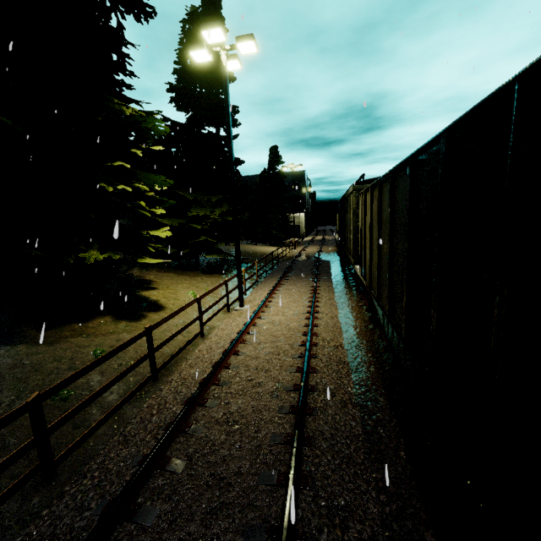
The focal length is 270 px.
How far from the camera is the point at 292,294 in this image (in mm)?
13141

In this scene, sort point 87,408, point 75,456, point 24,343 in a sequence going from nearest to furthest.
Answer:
point 75,456, point 87,408, point 24,343

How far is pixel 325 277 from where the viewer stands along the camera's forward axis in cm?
1675

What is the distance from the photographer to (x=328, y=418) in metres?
4.81

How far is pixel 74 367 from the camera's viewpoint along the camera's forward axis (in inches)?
240

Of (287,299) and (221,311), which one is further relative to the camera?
(287,299)

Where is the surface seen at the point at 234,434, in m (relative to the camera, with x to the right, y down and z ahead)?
(-0.61, 2.76, 4.57)

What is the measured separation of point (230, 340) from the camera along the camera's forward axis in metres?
8.23

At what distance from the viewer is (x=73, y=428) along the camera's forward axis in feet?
15.6

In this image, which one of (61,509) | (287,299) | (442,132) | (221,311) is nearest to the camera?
(442,132)

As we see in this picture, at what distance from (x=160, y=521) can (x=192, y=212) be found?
14812 millimetres

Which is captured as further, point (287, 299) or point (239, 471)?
point (287, 299)

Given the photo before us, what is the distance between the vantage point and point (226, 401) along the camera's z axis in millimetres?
5430

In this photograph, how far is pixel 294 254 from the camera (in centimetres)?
2977

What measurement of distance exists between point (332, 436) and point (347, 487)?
0.84 m

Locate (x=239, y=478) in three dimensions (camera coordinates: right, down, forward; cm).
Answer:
(-43, 289, 377)

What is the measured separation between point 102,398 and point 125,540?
302 centimetres

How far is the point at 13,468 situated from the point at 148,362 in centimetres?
310

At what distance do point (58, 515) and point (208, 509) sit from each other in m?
1.94

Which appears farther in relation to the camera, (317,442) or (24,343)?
(24,343)

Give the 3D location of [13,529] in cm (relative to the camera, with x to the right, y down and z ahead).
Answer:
(-322, 324, 338)

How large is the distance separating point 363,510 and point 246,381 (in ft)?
10.7

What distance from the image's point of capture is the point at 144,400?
230 inches
